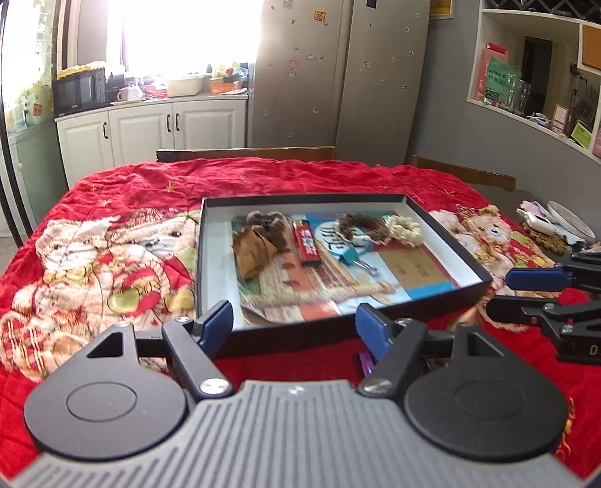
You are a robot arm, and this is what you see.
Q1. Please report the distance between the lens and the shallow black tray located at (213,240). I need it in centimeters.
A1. I'd say 34.3 cm.

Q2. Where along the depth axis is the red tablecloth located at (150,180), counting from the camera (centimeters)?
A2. 47.1 cm, roughly.

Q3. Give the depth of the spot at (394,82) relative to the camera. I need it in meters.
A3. Maybe 1.287 m.

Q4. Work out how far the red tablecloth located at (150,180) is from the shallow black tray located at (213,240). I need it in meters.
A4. Estimated: 0.244 m.

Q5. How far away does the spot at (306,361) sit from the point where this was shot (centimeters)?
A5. Looks like 22.4 cm.

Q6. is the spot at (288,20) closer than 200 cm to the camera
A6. yep

